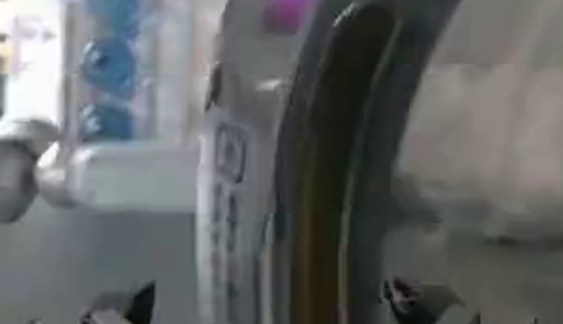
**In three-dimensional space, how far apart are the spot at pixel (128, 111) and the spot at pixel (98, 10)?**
about 0.46 m

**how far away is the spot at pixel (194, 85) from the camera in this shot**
about 3.05 m

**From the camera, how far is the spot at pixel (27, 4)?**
about 2.62 m

